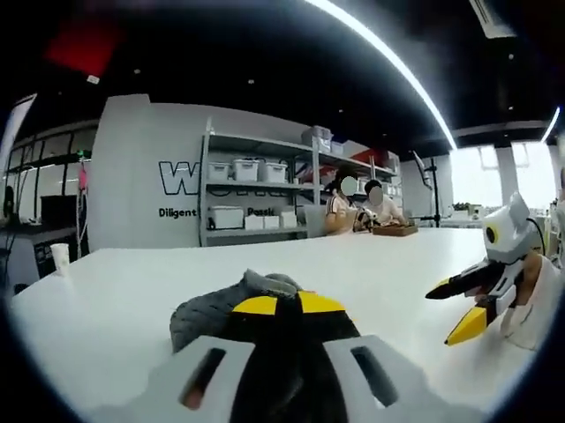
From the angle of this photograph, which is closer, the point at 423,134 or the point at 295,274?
the point at 295,274

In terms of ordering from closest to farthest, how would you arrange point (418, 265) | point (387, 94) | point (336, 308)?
point (336, 308), point (418, 265), point (387, 94)

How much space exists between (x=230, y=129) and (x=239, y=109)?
0.433 metres

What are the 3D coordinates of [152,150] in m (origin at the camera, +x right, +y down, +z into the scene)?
(-1.836, -0.833, 1.975)

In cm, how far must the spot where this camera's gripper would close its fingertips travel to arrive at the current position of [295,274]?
38.7

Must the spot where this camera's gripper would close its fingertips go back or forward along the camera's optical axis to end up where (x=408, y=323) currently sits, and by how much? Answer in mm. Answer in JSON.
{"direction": "forward", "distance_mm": 74}

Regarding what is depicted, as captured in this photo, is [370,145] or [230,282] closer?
[230,282]

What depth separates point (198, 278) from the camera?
1.414ft

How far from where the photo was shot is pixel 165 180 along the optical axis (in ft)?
6.962

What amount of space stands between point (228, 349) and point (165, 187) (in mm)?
2650

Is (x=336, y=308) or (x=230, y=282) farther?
(x=230, y=282)

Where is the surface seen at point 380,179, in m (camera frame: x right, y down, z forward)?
(2.634, -0.881, 4.670)

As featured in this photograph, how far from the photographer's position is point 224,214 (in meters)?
2.188

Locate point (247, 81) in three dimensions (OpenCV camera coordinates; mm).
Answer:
(-521, -1750, 2039)

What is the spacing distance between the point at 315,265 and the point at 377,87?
9.444 ft

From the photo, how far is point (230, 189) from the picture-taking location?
262.3cm

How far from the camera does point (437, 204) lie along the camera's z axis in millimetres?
1561

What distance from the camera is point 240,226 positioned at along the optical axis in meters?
2.320

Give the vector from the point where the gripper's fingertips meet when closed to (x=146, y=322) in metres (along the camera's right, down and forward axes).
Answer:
(-0.219, 0.126, 0.067)

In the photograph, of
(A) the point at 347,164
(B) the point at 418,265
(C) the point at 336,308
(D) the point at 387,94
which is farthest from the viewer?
(A) the point at 347,164

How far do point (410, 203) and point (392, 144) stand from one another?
6.316 feet

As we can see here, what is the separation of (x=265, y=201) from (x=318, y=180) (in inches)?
35.35

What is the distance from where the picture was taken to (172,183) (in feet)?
7.151

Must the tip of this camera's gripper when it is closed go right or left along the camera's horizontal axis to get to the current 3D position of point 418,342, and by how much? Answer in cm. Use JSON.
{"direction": "right", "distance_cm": 17.6}

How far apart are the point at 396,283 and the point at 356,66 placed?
8.282 feet

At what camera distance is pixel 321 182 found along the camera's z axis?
3.310 m

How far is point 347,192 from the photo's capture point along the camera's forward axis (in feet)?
5.239
